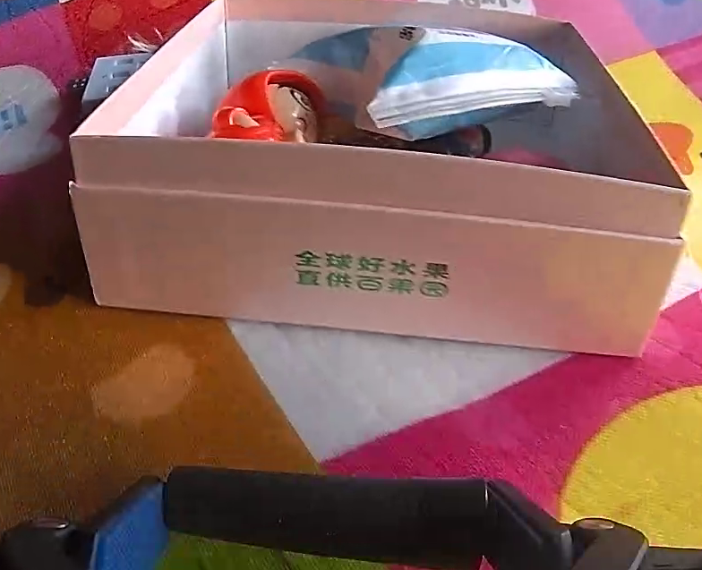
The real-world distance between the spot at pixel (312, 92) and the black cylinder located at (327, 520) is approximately 226 mm.
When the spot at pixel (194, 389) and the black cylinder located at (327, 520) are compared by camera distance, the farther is the spot at pixel (194, 389).
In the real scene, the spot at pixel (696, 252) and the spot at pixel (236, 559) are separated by 232 mm, point to point.
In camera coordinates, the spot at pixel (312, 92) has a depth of 296 mm.
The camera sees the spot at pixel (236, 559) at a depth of 159 mm.
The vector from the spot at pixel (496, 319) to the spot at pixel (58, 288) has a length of 164 mm.
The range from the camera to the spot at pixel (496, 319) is 216 mm.
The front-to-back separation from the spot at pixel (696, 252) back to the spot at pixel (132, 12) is 146 mm.
